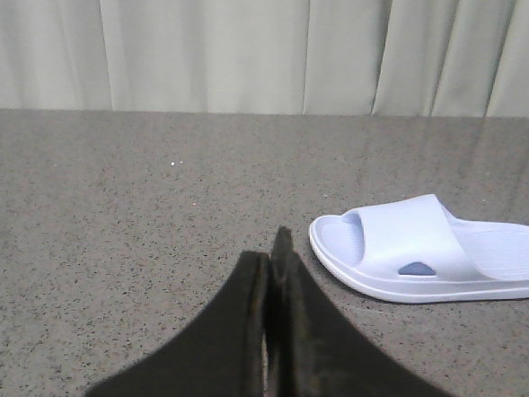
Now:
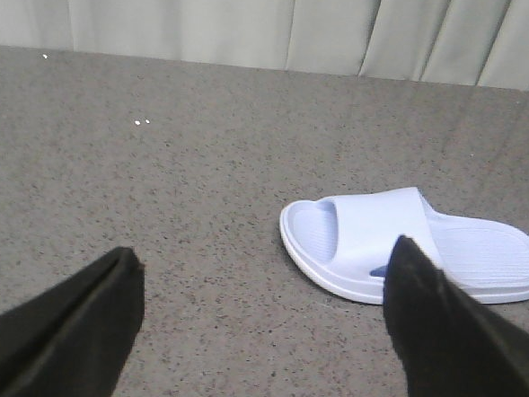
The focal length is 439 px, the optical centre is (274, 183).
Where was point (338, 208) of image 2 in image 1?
[362, 217]
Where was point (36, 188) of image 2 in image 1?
[87, 220]
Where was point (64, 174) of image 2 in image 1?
[110, 208]
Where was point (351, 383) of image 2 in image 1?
hidden
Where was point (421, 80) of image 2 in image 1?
[431, 115]
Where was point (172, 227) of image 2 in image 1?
[211, 246]
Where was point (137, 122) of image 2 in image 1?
[172, 163]
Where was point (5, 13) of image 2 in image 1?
[53, 82]
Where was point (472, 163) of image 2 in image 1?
[489, 181]
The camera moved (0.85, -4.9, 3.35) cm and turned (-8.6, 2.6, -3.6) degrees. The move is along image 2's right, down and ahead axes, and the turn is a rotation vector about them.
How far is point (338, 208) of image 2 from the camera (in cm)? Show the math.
Match in image 1: (362, 217)
Lens distortion: small
Corrected for the turn = (362, 217) rotated by (8.6, -2.6, 3.6) degrees = (341, 156)
Shift in y = 156 - 208 = -52 px
Pixels from centre = 156 - 183 = -27 px
Depth = (focal length * move down - pixels from centre * move ahead) / shift = (439 * (-4.9) - (-27) * 3.35) / (-52) = (-2151.1 - (-90.45)) / (-52) = -2060.65 / (-52) = 39.6 cm
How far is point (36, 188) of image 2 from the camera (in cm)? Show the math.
Match in image 1: (87, 220)
Lens distortion: small
Corrected for the turn = (87, 220) rotated by (8.6, -2.6, 3.6) degrees = (63, 141)
Shift in y = 141 - 188 = -47 px
Pixels from centre = 141 - 183 = -42 px
Depth = (focal length * move down - pixels from centre * move ahead) / shift = (439 * (-4.9) - (-42) * 3.35) / (-47) = (-2151.1 - (-140.7)) / (-47) = -2010.4 / (-47) = 42.8 cm
